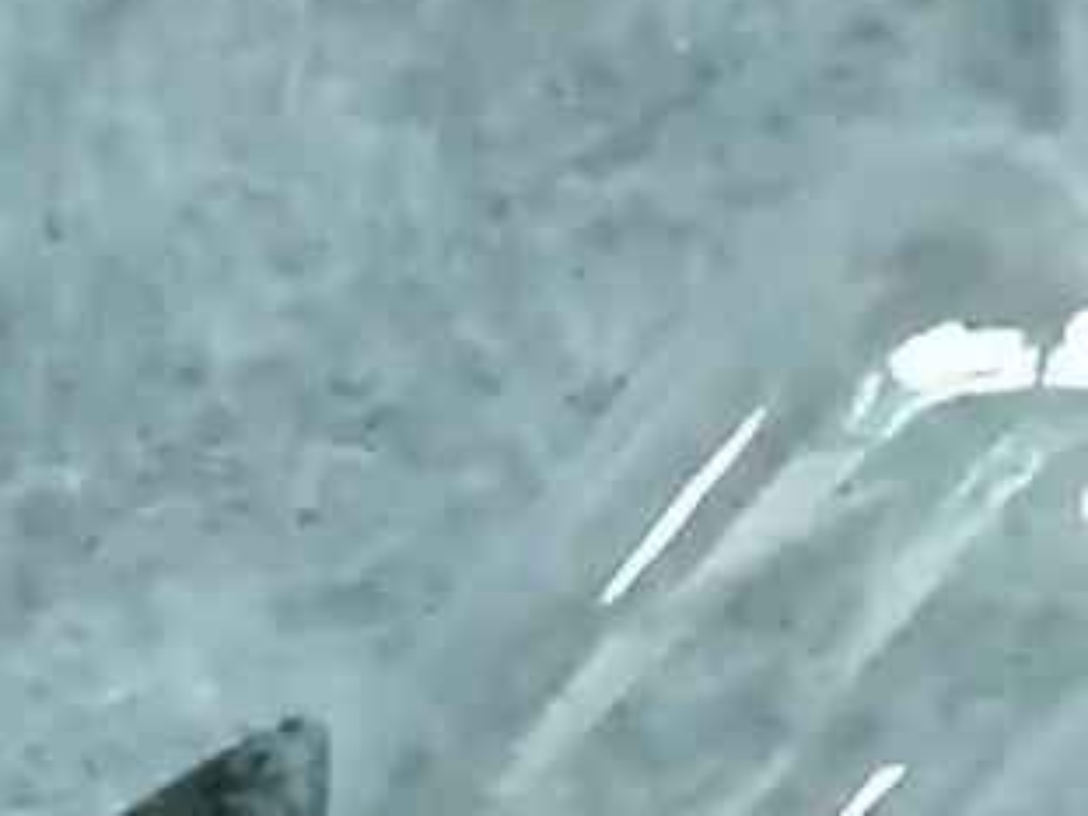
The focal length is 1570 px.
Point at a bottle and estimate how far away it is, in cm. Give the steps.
Location: (918, 488)
Edges: (595, 435), (1018, 790)
Size in the image = √((1018 − 595)² + (790 − 435)²) = 552 px
Physical size ≈ 5.2 cm
Distance from the camera = focal length × physical size / size in the image = 1570 × 5.2 / 552 = 14.8 cm
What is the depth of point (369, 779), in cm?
15.3
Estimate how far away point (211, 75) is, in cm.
13.1
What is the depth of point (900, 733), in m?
0.146
